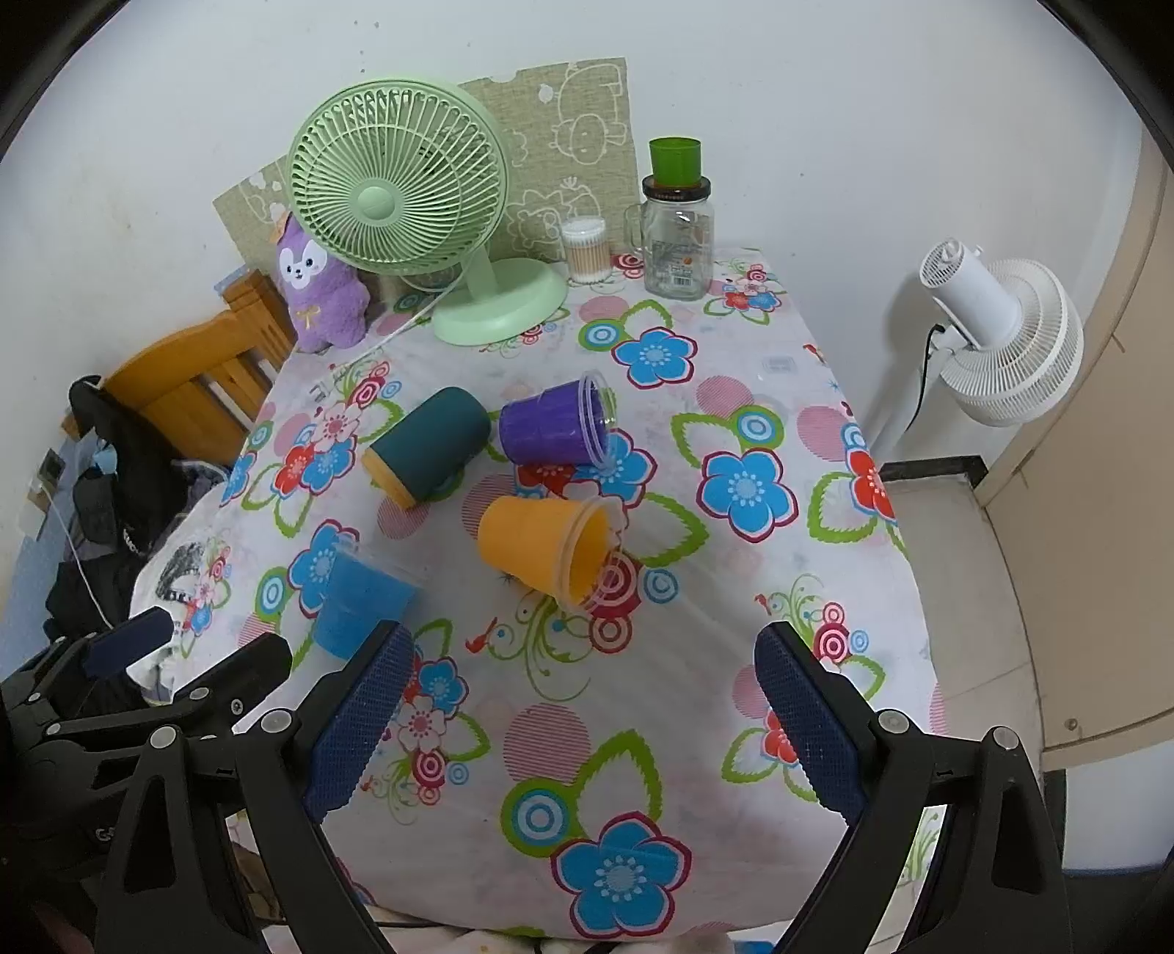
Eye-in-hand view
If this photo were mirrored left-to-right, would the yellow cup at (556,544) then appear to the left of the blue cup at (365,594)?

yes

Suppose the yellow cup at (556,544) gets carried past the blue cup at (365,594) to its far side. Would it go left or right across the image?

left

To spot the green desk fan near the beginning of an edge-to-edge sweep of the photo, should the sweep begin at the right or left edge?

left

